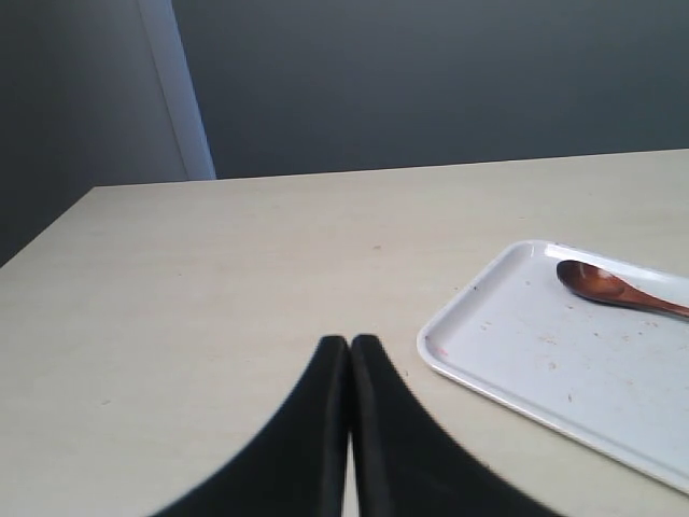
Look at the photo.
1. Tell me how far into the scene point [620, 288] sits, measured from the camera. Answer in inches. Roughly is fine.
About 17 in.
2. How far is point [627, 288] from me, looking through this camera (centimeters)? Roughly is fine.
About 43 cm.
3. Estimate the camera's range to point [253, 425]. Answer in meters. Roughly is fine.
About 0.36 m.
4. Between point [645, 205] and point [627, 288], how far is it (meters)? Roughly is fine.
About 0.18 m.
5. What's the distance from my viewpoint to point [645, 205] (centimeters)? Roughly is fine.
About 57 cm.
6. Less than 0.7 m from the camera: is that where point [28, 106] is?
No.
